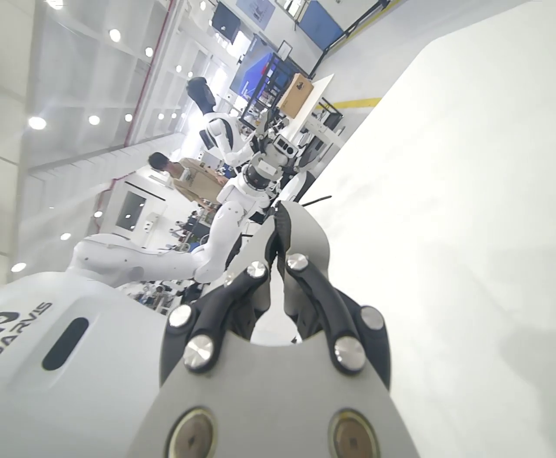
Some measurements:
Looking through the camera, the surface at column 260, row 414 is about 4.6 centimeters away.
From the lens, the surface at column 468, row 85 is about 34.9 centimeters away.
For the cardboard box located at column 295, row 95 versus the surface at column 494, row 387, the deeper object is the cardboard box located at column 295, row 95.
